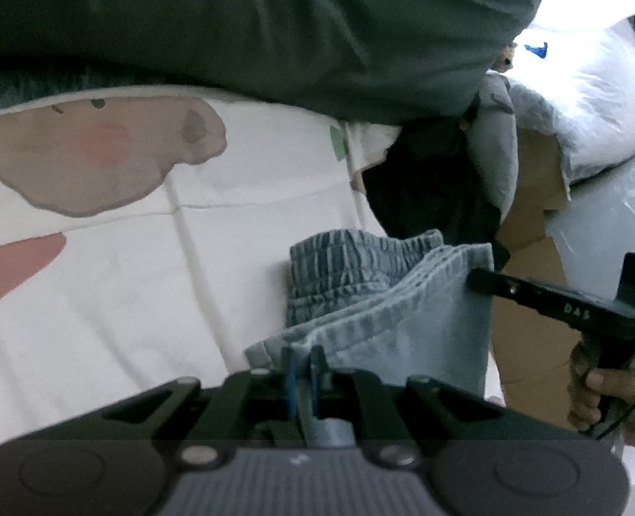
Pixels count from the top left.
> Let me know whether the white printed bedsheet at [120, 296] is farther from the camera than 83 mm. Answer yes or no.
Yes
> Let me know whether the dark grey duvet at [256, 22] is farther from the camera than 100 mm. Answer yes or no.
Yes
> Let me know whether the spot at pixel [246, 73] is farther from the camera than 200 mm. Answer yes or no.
Yes
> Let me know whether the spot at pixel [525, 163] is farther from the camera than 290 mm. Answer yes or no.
Yes
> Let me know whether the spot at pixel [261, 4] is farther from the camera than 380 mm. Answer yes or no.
No
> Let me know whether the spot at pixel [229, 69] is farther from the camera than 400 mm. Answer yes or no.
No
